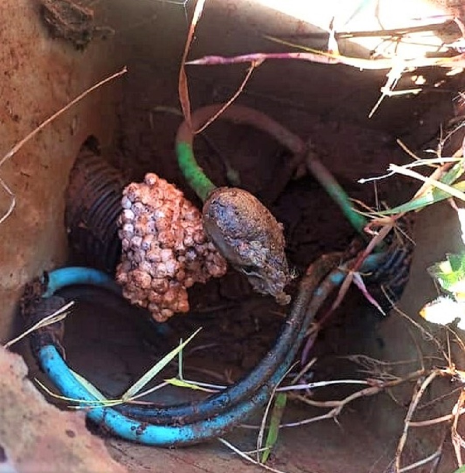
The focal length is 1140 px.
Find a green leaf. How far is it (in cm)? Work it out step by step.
Position in the image: (156, 368)
Edge pixels: (122, 398), (201, 327)
Size in pixels = √((201 - 122)² + (398 - 327)²) = 106 px
Physical size ≈ 4.6 cm
Distance = focal length · physical size / size in pixels = 1140 · 4.6 / 106 = 49.5 cm
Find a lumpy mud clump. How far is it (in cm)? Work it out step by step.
Position in the image: (163, 248)
Edge pixels: (151, 173), (173, 314)
Size in pixels = √((173 - 151)² + (314 - 173)²) = 143 px
Physical size ≈ 7.0 cm
Distance = focal length · physical size / size in pixels = 1140 · 7.0 / 143 = 55.8 cm
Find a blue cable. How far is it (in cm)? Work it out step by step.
Position in the image: (172, 429)
Edge pixels: (61, 391), (378, 262)
Size in pixels = √((378 - 61)² + (391 - 262)²) = 342 px
Physical size ≈ 16.2 cm
Distance = focal length · physical size / size in pixels = 1140 · 16.2 / 342 = 54.0 cm
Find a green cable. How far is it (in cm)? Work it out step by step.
Position in the image: (338, 195)
Edge pixels: (310, 159), (366, 237)
Size in pixels = √((366 - 310)² + (237 - 159)²) = 96 px
Physical size ≈ 5.5 cm
Distance = focal length · physical size / size in pixels = 1140 · 5.5 / 96 = 65.3 cm
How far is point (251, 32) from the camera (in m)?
0.589
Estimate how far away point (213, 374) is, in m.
0.624
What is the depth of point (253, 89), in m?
0.675
